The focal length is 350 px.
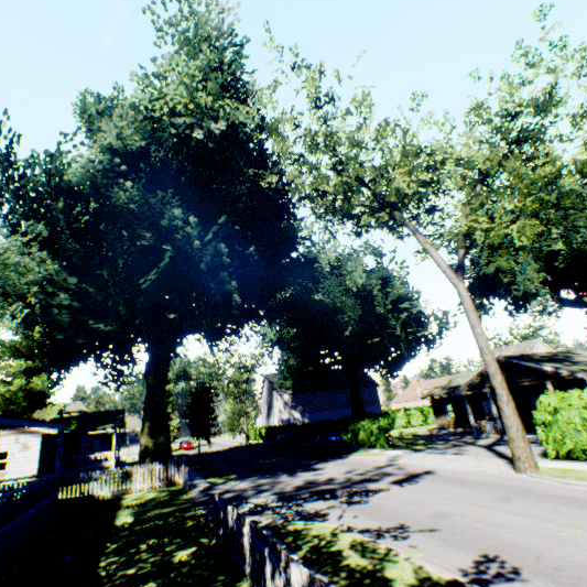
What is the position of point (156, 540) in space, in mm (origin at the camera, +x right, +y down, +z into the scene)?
(-4802, 8552, 12578)

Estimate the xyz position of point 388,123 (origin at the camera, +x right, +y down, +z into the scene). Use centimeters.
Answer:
(475, -864, 1762)

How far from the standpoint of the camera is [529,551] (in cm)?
870

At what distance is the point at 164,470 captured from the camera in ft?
78.9

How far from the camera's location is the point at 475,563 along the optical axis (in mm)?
8405

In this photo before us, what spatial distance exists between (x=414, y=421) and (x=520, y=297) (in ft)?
79.4

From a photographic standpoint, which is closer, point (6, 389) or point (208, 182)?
point (208, 182)

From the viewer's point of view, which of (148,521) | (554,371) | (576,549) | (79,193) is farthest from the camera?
(554,371)

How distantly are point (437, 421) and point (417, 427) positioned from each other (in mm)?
8195

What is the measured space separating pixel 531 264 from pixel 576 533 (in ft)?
104

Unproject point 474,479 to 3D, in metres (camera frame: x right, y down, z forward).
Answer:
(7.73, 7.95, 16.14)

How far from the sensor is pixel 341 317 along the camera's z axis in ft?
145

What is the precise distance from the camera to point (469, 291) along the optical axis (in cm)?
4703

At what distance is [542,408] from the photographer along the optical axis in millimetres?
19077

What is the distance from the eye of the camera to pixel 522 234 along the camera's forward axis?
1762cm

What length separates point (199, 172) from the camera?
2118cm

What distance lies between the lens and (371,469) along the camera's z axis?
21451mm

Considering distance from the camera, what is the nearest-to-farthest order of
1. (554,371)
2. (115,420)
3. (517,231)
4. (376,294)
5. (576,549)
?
(576,549) → (517,231) → (554,371) → (115,420) → (376,294)

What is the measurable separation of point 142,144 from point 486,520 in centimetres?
2144

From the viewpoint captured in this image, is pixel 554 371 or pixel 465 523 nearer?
pixel 465 523

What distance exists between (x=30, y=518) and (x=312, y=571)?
1306 cm

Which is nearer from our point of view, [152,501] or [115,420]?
[152,501]

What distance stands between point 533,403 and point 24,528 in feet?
127
